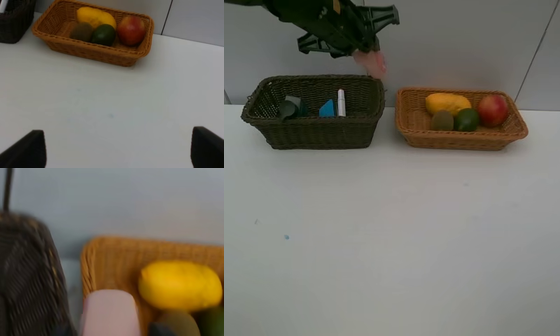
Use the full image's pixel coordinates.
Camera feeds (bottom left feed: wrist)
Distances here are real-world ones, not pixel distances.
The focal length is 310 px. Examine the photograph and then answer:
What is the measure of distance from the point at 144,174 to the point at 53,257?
0.13m

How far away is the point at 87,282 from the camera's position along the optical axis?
0.33 m

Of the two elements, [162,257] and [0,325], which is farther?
[162,257]

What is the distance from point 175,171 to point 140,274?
141 millimetres

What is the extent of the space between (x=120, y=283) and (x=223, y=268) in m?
0.16

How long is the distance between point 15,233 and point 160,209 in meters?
0.17

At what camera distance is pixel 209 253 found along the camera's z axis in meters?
0.45

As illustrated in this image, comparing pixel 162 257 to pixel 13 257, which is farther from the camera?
pixel 162 257

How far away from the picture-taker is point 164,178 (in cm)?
33.5

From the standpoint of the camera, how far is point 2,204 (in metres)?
0.33

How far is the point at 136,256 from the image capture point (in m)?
0.41

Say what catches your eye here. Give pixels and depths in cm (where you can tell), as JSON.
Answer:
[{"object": "orange-tan basket", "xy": [104, 265], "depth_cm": 39.4}, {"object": "bottle", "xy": [110, 335]}]

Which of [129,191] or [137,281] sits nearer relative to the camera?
[129,191]

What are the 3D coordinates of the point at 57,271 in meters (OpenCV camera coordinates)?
(-0.054, 0.019, 0.299)

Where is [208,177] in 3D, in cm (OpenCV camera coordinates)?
(10.6, -8.2, 34.7)

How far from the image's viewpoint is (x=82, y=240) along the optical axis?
404 millimetres

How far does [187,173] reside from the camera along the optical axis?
0.34 metres

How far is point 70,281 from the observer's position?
402 mm
